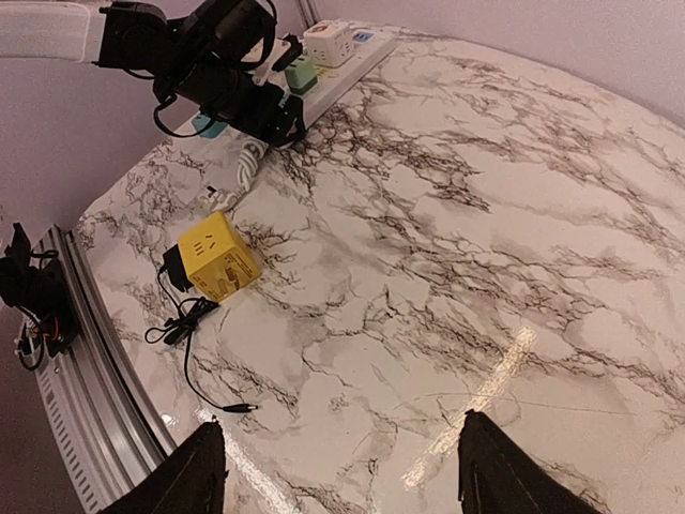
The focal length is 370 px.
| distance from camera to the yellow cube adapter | 344 mm |
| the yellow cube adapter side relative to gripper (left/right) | left |
